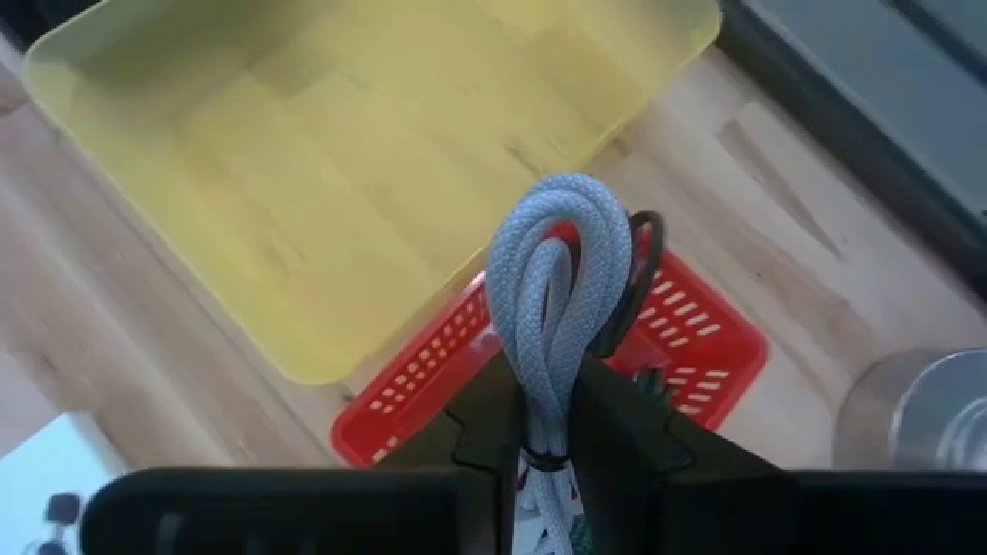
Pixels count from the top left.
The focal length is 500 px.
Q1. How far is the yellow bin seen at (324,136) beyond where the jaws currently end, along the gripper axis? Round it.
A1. 19 cm.

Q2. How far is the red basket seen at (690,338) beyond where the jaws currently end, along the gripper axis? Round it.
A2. 12 cm.

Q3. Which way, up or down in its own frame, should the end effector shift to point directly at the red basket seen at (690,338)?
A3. Down.

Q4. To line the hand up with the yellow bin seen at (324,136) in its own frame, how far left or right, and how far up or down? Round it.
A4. Left 10 cm / up 3 cm.

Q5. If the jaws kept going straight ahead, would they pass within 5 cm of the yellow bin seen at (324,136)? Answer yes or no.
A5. No.

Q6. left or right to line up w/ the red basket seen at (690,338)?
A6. Right.

